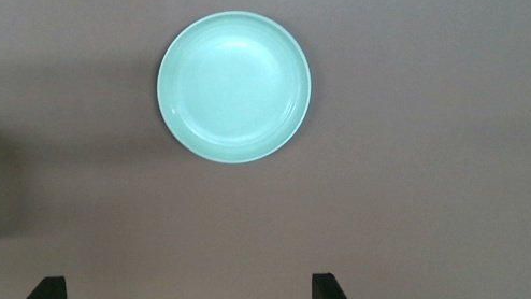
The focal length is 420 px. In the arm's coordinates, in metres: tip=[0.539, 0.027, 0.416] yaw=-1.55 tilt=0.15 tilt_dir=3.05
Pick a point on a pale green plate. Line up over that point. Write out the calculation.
Pale green plate: at (234, 87)
Going straight down, the gripper lands at: (218, 82)
Error right in the image ~ 0.022 m
Error up in the image ~ -0.007 m
Image right, in the arm's axes = (cos(yaw), sin(yaw)) = (cos(-1.55), sin(-1.55)) = (0.021, -1.000)
Image up, in the arm's axes = (-sin(yaw), cos(yaw)) = (1.000, 0.021)
Move = error right * image right + error up * image up = 0.022 * (0.021, -1.000) + (-0.007) * (1.000, 0.021) = (-0.007, -0.022) m
New position = tip + move = (0.539, 0.027) + (-0.007, -0.022) = (0.532, 0.005) m
Distance to move = sqrt((-0.007)**2 + (-0.022)**2) = 0.023 m
Lined up before the move (within 0.02 m)? 0.023 >= 0.02, so no
